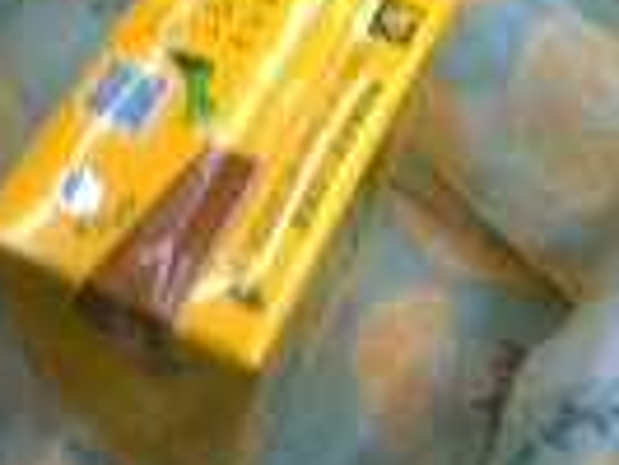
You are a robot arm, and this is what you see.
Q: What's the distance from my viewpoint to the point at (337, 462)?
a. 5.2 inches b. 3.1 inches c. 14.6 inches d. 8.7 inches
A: d
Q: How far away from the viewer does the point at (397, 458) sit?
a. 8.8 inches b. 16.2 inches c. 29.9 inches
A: a
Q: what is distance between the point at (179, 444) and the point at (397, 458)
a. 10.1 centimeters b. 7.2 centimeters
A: b
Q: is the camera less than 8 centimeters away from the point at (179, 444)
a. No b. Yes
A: a
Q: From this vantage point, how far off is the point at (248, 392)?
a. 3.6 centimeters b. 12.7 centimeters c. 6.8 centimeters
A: b
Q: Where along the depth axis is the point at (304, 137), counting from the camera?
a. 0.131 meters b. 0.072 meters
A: a
